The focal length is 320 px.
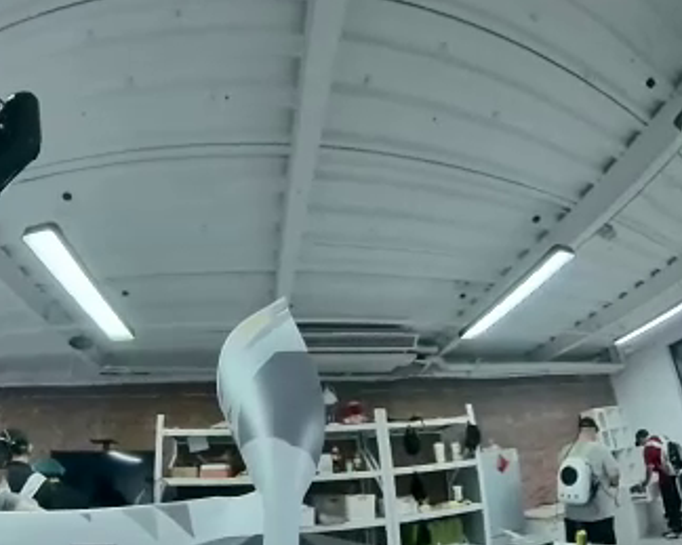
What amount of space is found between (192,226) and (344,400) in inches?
95.28

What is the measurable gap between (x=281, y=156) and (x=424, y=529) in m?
2.96

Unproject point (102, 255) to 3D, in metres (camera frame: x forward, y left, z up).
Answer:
(1.887, 1.617, 0.218)

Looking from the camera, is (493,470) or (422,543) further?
(493,470)

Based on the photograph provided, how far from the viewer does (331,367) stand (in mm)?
3319

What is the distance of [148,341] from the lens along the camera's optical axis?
2908 millimetres

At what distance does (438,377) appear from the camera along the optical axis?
3847mm

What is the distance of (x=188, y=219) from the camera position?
73.50 inches

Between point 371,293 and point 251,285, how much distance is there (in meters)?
1.05

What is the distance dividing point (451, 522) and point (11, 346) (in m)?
5.14

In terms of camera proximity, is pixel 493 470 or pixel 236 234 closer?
pixel 236 234

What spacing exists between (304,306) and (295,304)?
0.09 metres

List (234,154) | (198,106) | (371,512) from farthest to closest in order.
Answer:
1. (371,512)
2. (234,154)
3. (198,106)

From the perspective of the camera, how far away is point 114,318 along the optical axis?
72.42 inches

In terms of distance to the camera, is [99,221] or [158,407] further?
[158,407]

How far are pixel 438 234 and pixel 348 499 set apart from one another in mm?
2186

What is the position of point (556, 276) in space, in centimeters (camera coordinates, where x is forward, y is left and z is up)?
(297.6, -207.5, 6.8)

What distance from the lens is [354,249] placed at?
2.38 meters

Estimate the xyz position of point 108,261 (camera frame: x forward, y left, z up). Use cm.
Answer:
(194.6, 161.5, 17.3)

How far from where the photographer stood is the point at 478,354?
4117mm

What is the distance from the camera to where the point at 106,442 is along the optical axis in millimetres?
2106

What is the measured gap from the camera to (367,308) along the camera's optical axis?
307.4 centimetres

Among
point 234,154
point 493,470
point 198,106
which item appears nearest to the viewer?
point 198,106
